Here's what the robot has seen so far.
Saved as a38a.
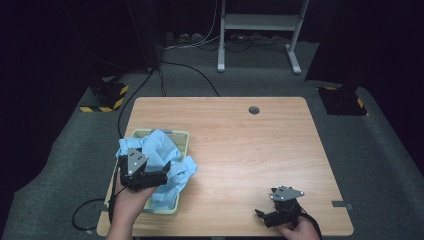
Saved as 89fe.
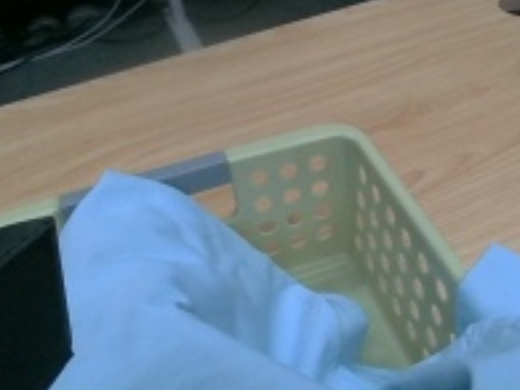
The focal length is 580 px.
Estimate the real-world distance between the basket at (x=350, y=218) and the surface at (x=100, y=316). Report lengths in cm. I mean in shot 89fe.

15.6 cm

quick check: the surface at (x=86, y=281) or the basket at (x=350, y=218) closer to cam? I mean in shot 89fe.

the surface at (x=86, y=281)

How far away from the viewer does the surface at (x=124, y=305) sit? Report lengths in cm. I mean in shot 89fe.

18.6 cm

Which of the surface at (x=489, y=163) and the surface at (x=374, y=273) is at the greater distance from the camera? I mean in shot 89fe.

the surface at (x=489, y=163)

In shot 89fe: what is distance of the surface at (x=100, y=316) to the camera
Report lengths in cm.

18.6 cm

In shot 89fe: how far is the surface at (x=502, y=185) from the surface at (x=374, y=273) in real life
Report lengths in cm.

12.1 cm

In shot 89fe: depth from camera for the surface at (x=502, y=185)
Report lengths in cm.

35.3 cm

